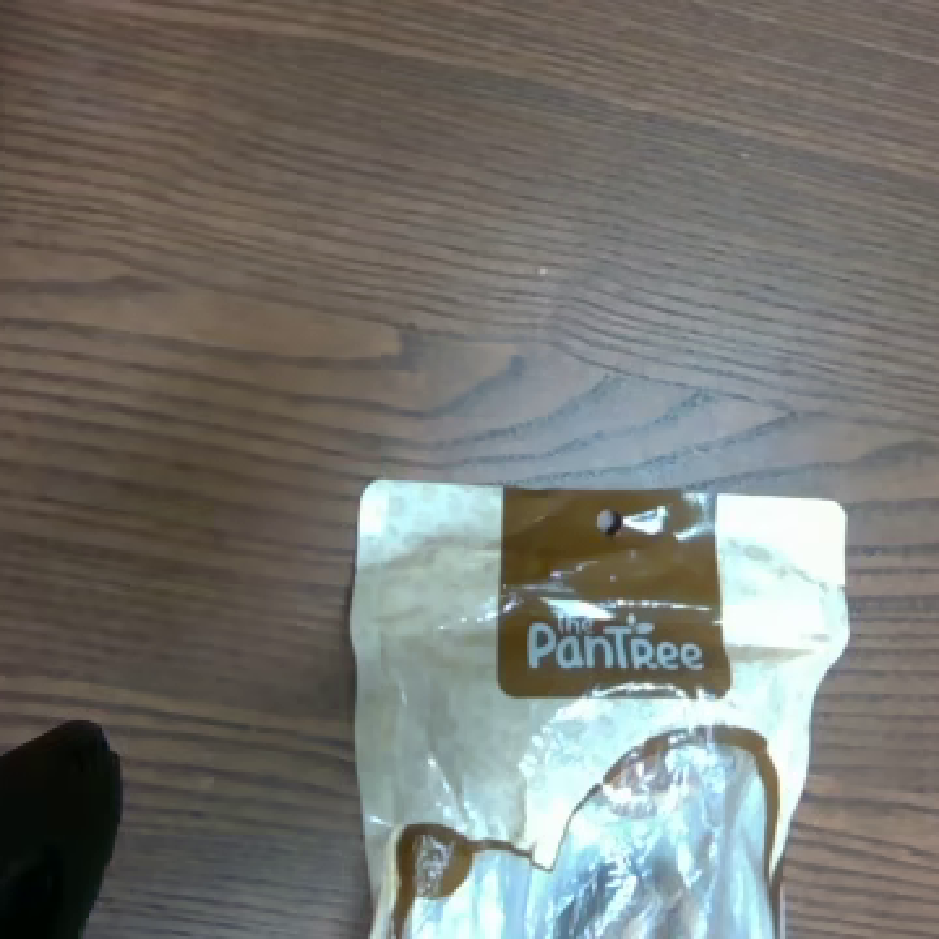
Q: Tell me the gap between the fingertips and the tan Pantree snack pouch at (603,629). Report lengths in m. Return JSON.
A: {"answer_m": 0.158}
